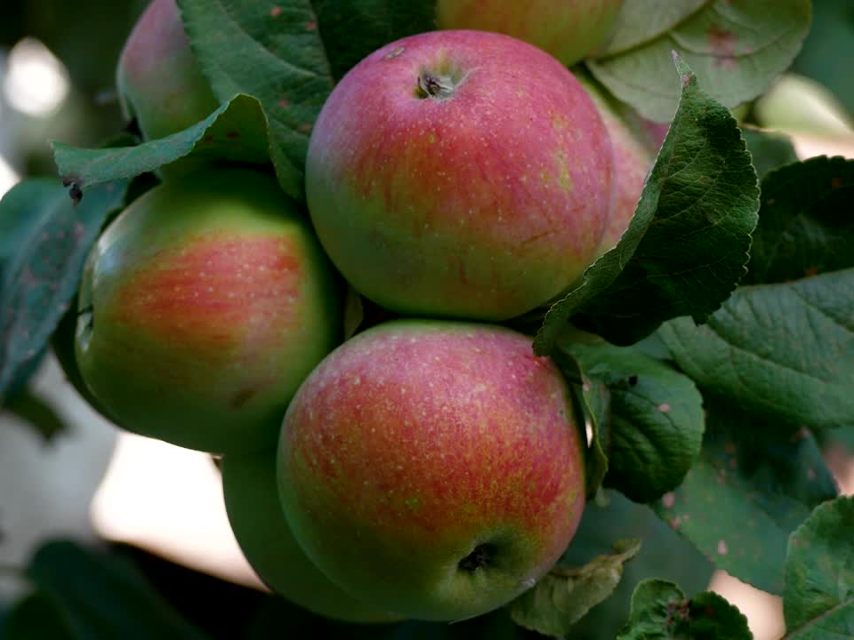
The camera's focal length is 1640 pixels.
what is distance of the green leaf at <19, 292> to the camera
About 465 mm.

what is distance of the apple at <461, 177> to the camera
About 366 mm.

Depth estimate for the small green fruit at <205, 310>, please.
About 382 mm.

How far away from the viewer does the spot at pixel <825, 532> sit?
About 392 mm.

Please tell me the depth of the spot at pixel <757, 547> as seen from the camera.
About 413 mm.

